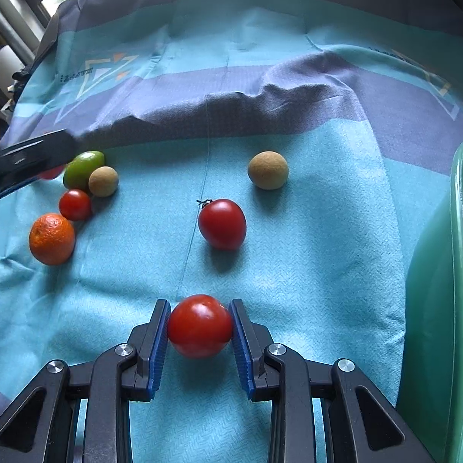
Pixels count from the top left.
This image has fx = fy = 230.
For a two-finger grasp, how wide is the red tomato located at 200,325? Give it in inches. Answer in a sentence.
The true width of the red tomato located at 200,325 is 1.1 inches.

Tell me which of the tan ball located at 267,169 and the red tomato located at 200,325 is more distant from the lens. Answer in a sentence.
Of the tan ball located at 267,169 and the red tomato located at 200,325, the more remote from the camera is the tan ball.

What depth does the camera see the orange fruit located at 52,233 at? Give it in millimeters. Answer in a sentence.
From the viewpoint of this photo, the orange fruit located at 52,233 is 152 millimeters away.

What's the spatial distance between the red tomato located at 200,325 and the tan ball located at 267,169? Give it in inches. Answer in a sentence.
As the crow flies, the red tomato located at 200,325 to the tan ball located at 267,169 is 3.9 inches.

